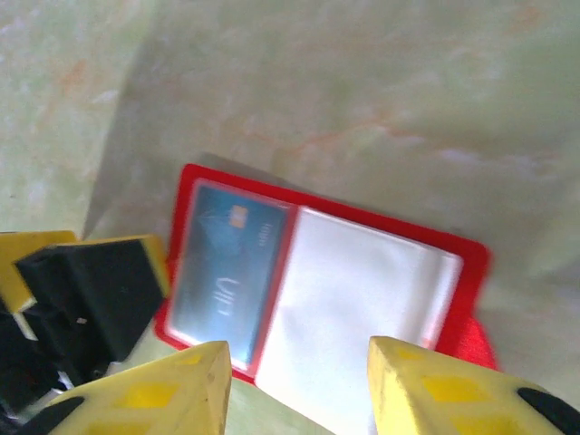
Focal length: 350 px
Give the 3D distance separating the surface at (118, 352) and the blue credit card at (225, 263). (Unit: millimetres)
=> I get 68 mm.
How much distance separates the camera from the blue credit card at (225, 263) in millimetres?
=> It's roughly 200 mm from the lens.
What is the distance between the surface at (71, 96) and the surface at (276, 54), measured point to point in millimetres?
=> Roughly 182 mm.
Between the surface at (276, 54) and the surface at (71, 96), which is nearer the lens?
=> The surface at (276, 54) is in front.
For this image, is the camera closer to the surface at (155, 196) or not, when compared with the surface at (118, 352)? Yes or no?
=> No.
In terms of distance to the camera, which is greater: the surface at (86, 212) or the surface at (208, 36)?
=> The surface at (86, 212) lies farther out.
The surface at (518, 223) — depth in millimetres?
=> 137 mm.
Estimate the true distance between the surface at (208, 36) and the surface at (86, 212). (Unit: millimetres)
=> That's roughly 156 mm.
